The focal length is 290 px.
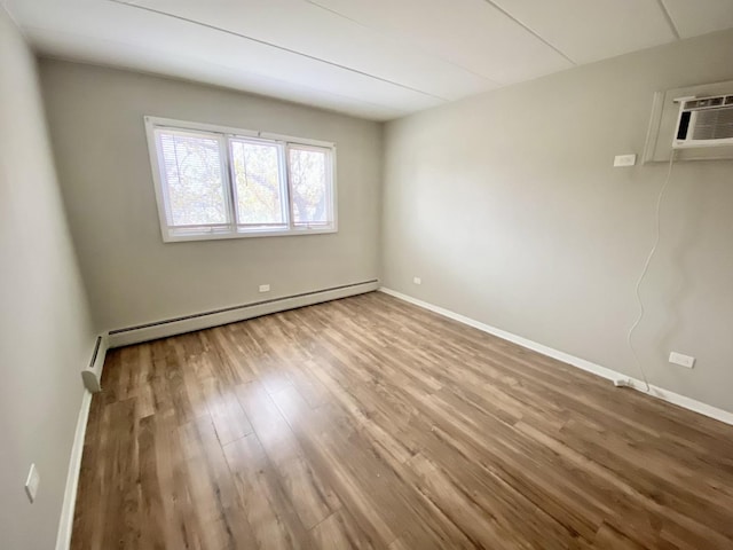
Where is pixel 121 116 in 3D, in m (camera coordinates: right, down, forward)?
(-2.18, -1.42, 2.61)

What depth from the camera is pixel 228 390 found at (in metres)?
2.27

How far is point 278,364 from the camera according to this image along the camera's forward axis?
262 centimetres

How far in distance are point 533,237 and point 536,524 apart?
7.54ft

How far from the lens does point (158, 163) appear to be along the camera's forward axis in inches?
111

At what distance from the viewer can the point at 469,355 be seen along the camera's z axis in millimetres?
2807

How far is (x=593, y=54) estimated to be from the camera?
2.19 metres

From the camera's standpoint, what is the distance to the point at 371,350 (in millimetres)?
2896

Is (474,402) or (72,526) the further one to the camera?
(474,402)

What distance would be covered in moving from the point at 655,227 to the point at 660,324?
2.42ft

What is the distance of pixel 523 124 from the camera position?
2787 millimetres

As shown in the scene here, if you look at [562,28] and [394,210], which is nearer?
[562,28]

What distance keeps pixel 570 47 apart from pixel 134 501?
150 inches

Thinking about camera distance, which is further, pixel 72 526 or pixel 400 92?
pixel 400 92

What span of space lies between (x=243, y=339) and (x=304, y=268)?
1.27 m

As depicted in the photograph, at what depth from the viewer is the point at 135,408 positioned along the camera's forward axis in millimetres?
2049

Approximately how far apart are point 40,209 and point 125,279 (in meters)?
1.07

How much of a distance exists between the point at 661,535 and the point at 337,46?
10.9 feet

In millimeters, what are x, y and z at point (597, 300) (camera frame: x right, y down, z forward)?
(1982, 221, 2510)

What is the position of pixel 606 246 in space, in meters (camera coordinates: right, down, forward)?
(1.98, -0.23, 2.41)

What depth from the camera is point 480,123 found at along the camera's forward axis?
3119mm

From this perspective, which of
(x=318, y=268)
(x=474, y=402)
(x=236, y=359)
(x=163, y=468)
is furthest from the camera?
(x=318, y=268)

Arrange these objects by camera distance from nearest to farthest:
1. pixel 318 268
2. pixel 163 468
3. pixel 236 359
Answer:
pixel 163 468 < pixel 236 359 < pixel 318 268
